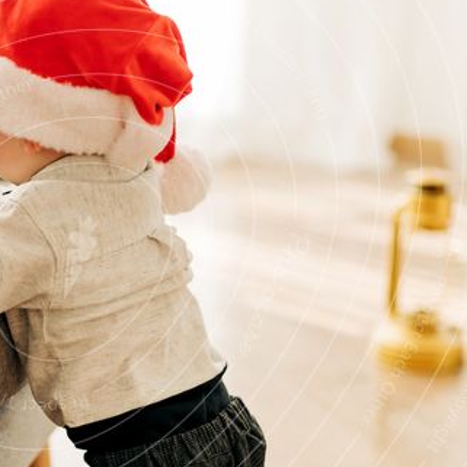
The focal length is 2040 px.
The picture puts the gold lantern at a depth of 2.98 metres.
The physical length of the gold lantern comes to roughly 0.30 metres.
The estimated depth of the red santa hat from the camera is 1.70 metres.
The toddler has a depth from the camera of 1.74 metres.
